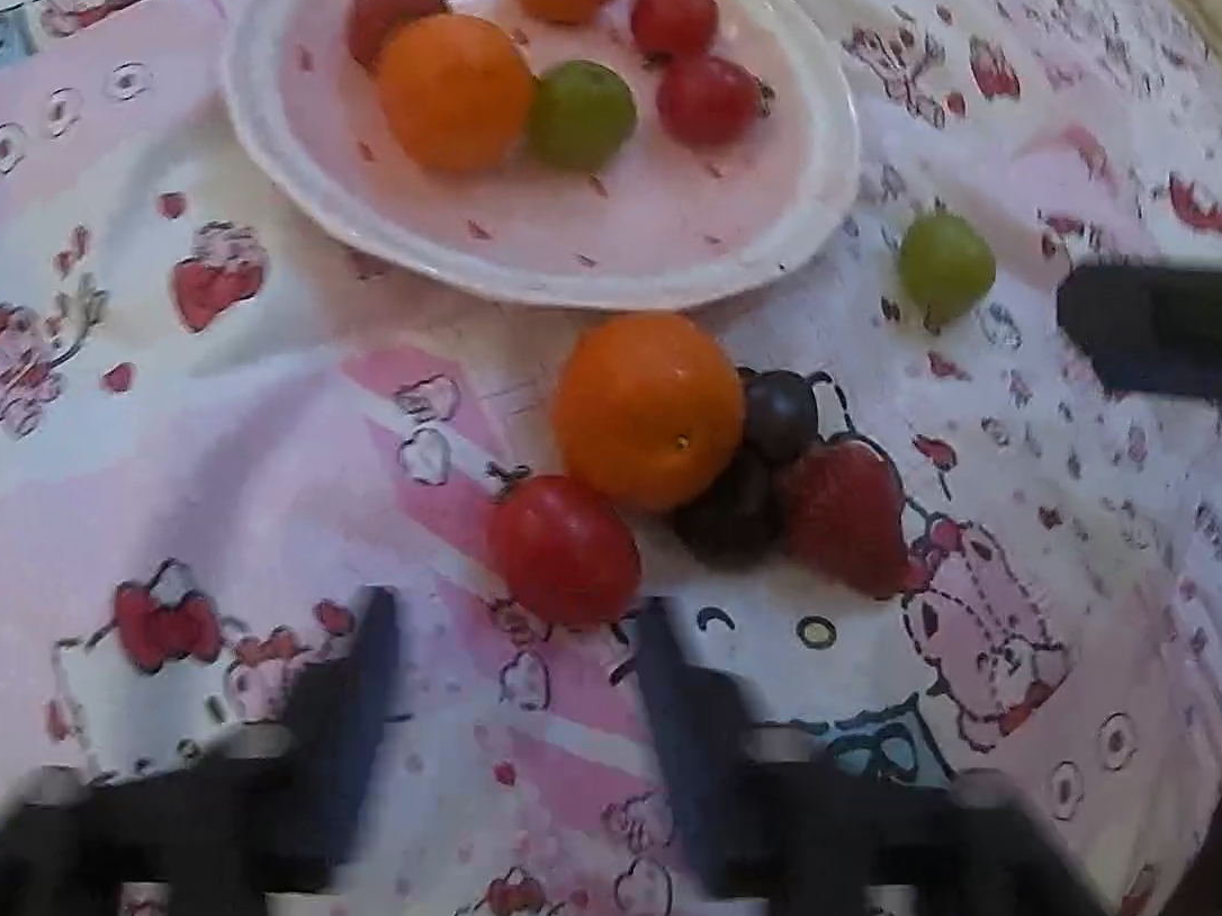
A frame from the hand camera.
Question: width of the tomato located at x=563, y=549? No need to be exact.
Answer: about 1 inch

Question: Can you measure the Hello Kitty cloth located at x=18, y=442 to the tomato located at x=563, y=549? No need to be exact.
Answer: about 5 inches

